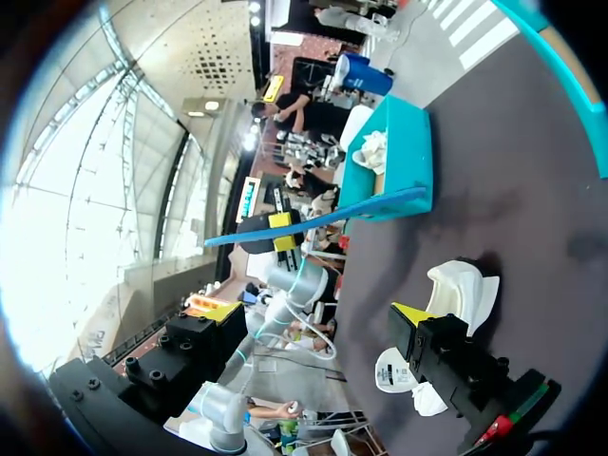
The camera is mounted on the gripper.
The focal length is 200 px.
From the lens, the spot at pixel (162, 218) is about 4.608 meters away.
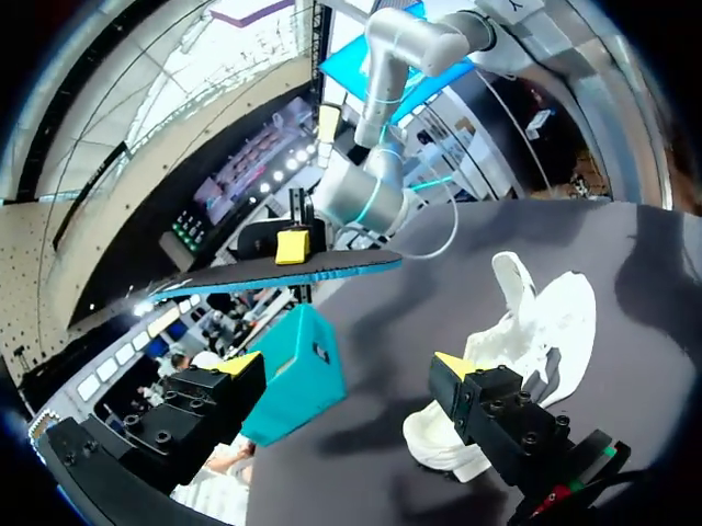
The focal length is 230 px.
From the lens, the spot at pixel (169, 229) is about 5.155 meters away.
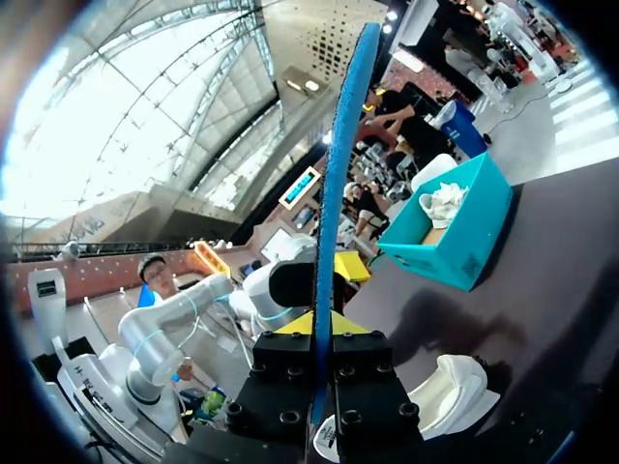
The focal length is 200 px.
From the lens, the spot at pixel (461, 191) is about 0.445 meters away.
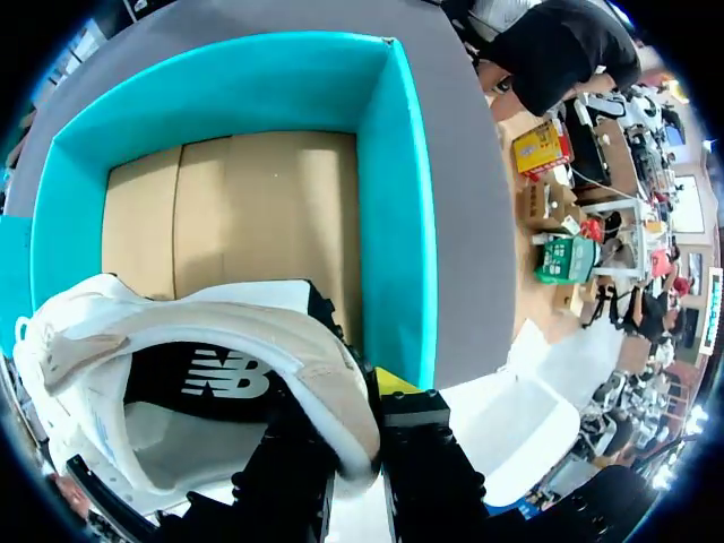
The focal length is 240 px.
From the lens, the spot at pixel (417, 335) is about 0.129 meters away.
